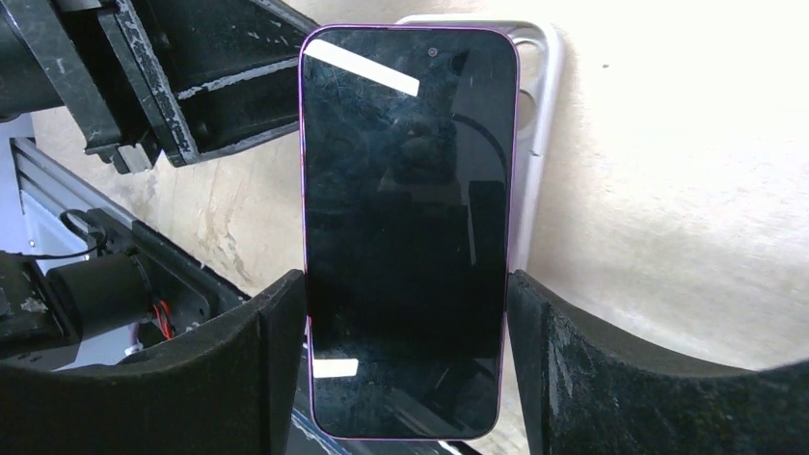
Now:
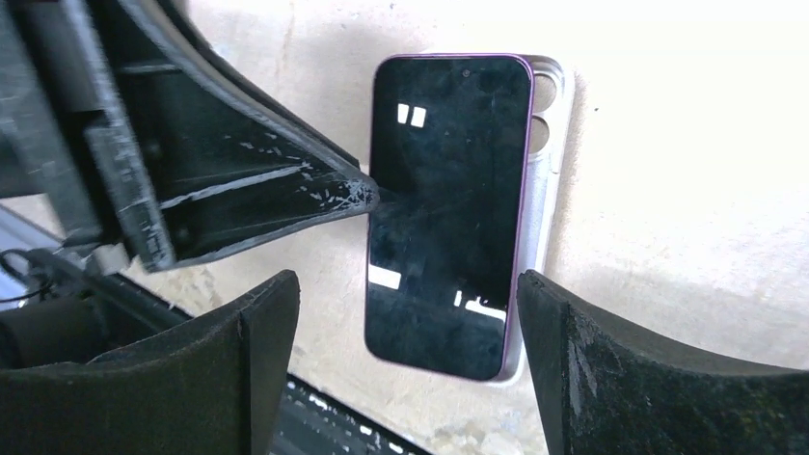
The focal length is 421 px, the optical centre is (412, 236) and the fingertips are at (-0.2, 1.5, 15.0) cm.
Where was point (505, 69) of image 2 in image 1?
[483, 48]
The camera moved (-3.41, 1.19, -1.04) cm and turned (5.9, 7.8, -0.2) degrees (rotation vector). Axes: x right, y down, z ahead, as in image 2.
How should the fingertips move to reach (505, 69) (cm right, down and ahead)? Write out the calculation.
Same point in image 1: (483, 48)
Lens distortion: small
Without the rotation = (483, 48) rotated by (-5.9, -7.8, 0.2) degrees = (424, 100)
Disparity in x = 424 − 505 = -81 px
Pixels from centre = 424 − 412 = 12 px
Depth = (focal length × move right − pixels from centre × move ahead) ÷ disparity = (421 × (-3.41) − 12 × (-1.04)) ÷ (-81) = (-1435.61 − (-12.48)) ÷ (-81) = -1423.13 ÷ (-81) = 17.6 cm
Right of the camera = (x − centre x) × depth ÷ focal length = (505 − 412) × 17.6 ÷ 421 = 3.9 cm
Down from the camera = (y − centre y) × depth ÷ focal length = (69 − 236) × 17.6 ÷ 421 = -7.0 cm
Offset = (right, down, depth) − fingertips = (3.9, -7.0, 17.6) − (-0.2, 1.5, 15.0) = (4.1, -8.5, 2.6) cm
Would closing now pinch that exact spot? no
